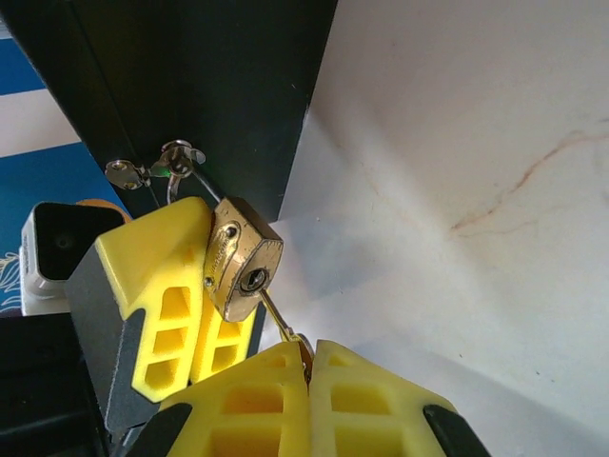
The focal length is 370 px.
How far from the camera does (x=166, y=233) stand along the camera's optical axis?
0.371 feet

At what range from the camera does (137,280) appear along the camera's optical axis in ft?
0.342

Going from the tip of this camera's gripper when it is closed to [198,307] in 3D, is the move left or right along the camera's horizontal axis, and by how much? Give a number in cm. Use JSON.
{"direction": "left", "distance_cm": 3.3}

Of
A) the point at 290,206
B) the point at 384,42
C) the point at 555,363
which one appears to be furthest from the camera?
the point at 290,206

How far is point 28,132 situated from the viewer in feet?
2.189

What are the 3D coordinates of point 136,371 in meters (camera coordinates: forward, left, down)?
(0.107, 0.048, 0.042)

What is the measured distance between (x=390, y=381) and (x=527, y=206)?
42mm

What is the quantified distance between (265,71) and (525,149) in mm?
93

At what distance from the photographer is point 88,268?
0.120 m

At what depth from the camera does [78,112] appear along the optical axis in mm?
112

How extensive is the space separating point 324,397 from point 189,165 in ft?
0.351

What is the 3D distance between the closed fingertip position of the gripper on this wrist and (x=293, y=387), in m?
0.025

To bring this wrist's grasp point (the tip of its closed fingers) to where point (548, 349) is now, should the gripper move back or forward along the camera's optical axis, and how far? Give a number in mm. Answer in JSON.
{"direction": "back", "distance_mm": 21}

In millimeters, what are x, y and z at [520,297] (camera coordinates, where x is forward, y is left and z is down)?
(76, -45, 14)

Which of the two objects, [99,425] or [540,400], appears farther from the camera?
[99,425]

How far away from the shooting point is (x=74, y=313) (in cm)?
12.8

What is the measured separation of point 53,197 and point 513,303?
77.4 centimetres

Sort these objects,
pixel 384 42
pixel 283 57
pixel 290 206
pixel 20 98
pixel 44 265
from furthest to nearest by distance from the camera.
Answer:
pixel 20 98, pixel 290 206, pixel 44 265, pixel 283 57, pixel 384 42

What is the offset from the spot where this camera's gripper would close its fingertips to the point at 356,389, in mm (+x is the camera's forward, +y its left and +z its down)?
(-22, -9, -3)

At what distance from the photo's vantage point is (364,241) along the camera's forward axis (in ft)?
0.459

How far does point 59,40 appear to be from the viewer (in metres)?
0.091

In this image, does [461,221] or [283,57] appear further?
[283,57]

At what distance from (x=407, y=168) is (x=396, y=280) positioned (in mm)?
41

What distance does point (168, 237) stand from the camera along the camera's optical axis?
4.43 inches

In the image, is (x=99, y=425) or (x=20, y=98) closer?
(x=99, y=425)

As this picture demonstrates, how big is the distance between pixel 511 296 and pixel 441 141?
1.47 inches

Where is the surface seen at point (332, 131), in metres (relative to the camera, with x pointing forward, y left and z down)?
(0.141, -0.012, -0.036)
